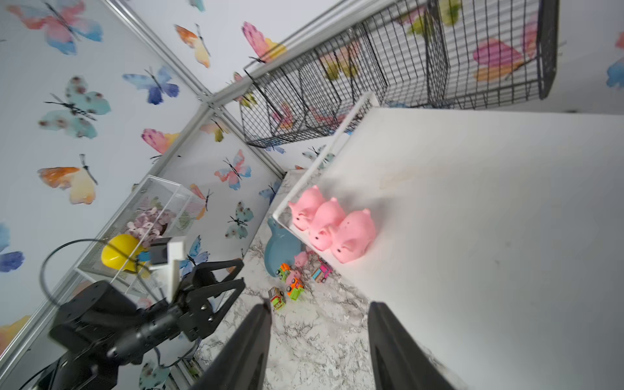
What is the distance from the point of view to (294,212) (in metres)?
0.24

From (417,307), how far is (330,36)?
17.43 inches

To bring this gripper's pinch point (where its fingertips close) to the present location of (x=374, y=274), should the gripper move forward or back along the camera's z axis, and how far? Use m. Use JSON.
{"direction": "forward", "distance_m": 0.087}

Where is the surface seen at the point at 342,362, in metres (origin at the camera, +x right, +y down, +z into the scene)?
(0.060, 0.336, 0.465)

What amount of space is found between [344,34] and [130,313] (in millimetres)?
548

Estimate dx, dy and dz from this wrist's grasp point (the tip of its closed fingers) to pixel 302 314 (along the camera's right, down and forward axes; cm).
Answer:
(-3.1, 24.6, 47.8)

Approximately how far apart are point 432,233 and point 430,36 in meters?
0.35

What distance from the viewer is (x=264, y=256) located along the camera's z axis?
771mm

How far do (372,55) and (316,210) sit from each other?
352 mm

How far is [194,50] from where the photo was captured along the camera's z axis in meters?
0.63

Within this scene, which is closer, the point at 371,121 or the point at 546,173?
the point at 546,173

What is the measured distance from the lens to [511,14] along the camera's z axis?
307 mm

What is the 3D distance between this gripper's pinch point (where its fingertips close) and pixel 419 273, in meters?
0.10

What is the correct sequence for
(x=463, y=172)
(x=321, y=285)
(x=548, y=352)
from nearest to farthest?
(x=548, y=352) < (x=463, y=172) < (x=321, y=285)

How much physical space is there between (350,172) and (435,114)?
10.7 centimetres

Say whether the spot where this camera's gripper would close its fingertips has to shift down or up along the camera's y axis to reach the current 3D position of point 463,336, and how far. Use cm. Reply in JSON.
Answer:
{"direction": "down", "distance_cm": 3.0}

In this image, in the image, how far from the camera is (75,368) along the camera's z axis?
28.0 centimetres

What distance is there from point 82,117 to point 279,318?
2.363ft

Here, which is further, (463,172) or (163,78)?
(163,78)

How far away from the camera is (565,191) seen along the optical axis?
0.465 feet

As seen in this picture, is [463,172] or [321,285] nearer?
[463,172]

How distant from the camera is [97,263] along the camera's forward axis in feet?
1.77

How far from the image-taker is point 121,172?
2.059 feet

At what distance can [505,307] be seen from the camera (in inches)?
5.08

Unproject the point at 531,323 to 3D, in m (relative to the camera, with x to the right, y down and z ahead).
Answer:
(0.120, 0.067, 0.120)

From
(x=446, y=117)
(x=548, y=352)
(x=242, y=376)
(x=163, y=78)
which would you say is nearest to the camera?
(x=242, y=376)

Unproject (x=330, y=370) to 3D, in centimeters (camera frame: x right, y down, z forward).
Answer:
(3.5, 35.5, 46.9)
